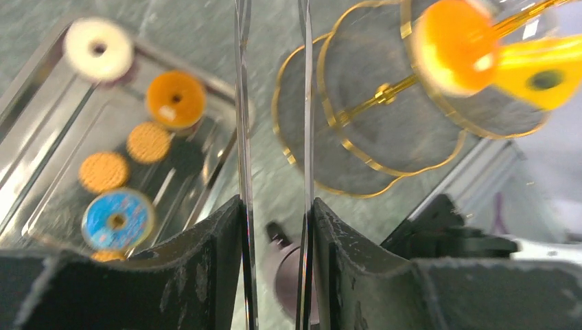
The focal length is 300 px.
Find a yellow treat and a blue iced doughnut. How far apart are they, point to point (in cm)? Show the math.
Yellow treat: pixel (103, 170), depth ≈ 34.2 cm
Blue iced doughnut: pixel (118, 219), depth ≈ 32.8 cm
Difference in the image plane ≈ 6.0 cm
Depth difference = 34.2 - 32.8 = 1.4 cm
Total distance = sqrt(difference in the image plane^2 + depth difference^2) = sqrt(6.0^2 + 1.4^2) = 6.2 cm
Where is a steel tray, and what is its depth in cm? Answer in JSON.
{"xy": [69, 118], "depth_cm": 34.8}
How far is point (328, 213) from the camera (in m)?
0.12
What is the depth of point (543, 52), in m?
0.20
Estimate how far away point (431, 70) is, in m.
0.20
